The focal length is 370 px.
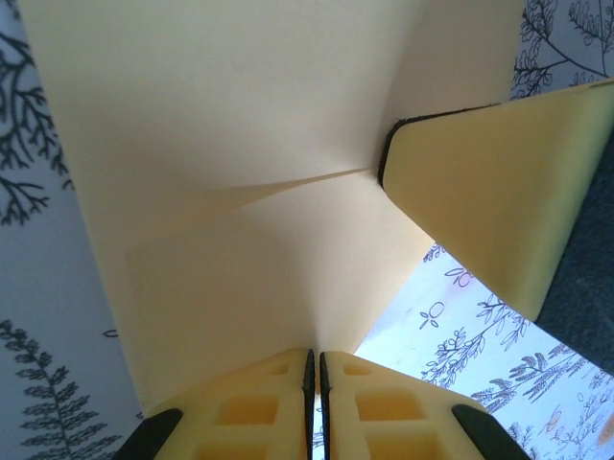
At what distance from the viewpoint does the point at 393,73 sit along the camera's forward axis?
77mm

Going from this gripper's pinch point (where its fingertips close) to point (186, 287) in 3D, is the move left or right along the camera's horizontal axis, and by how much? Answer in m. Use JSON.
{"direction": "left", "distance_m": 0.026}

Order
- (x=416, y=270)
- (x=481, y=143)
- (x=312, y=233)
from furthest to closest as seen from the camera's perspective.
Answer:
(x=416, y=270)
(x=312, y=233)
(x=481, y=143)

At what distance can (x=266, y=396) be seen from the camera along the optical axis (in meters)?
0.070

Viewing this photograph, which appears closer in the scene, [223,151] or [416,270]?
[223,151]

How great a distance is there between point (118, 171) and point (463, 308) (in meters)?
0.106

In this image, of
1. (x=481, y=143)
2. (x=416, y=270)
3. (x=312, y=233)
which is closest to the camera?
(x=481, y=143)

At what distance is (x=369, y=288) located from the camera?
97 mm

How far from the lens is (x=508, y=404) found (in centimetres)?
16.3

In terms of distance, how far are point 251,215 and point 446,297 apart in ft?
0.230

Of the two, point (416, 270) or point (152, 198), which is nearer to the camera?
point (152, 198)

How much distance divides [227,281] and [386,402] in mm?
39

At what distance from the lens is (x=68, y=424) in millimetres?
70

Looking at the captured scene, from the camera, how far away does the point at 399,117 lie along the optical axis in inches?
3.21

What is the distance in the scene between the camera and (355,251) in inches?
3.53

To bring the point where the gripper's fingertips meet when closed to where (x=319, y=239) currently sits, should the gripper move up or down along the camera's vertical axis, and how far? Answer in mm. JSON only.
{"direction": "up", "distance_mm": 32}

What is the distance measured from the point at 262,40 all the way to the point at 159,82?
0.019 metres

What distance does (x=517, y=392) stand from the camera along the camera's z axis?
163mm

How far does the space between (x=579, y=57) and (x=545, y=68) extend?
0.59 inches

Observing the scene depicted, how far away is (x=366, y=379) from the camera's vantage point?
7.3 centimetres

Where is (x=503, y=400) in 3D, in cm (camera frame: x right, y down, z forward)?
(8.3, 7.3, 15.9)

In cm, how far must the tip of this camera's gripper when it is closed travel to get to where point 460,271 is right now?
5.2

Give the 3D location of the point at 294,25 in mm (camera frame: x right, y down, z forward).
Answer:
(-3, -36, 64)

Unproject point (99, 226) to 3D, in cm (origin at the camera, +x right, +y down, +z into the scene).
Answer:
(-3.5, -0.1, 6.1)

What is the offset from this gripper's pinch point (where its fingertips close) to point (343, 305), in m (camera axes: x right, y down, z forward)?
(0.007, -0.016, 0.000)

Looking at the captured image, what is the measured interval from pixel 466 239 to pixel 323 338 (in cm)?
4.7
